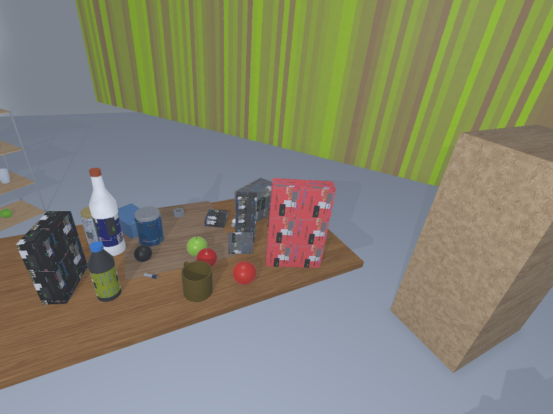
### Is it the case that point (x=410, y=327) lies farther from the camera than the box seen at (x=53, y=257)?
yep

### From where the camera is, is the bottle seen at (x=104, y=273) the more distant one compared to point (x=25, y=399)?
nope

### What's the camera's distance to point (x=411, y=411), in cm?
about 131 centimetres

### Which sits further from the lens, point (x=225, y=196) or point (x=267, y=182)?
point (x=225, y=196)

### Tell me whether point (x=115, y=197) is closer to the camera than point (x=313, y=245).
nope

### Checking: how far is point (x=313, y=245) from the box seen at (x=53, y=257), in cm?
about 73 centimetres

### How distant is point (x=225, y=196) from the bottle seen at (x=104, y=273), in cm?
about 198 centimetres

